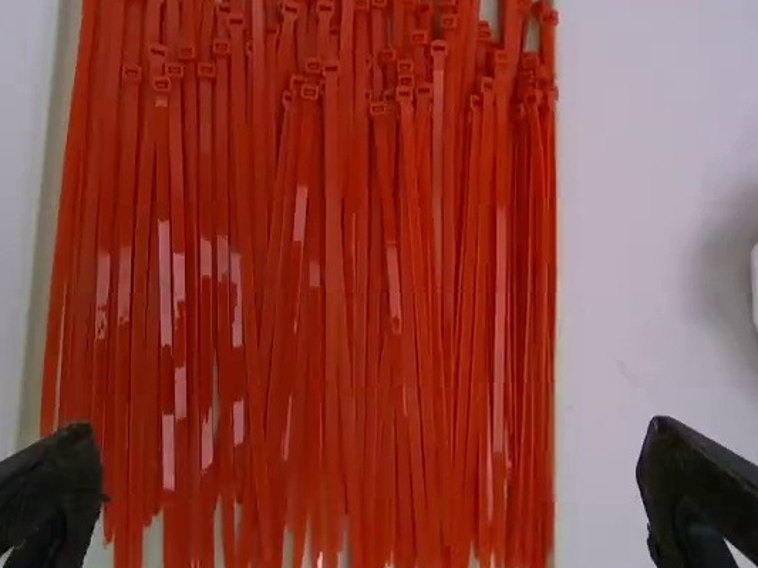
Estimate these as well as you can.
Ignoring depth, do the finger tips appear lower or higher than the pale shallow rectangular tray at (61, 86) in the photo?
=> lower
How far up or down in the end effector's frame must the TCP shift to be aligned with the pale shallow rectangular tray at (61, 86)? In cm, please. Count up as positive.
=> 2.7
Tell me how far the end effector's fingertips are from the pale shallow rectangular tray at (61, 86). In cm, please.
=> 25.1
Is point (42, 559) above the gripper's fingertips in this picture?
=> no
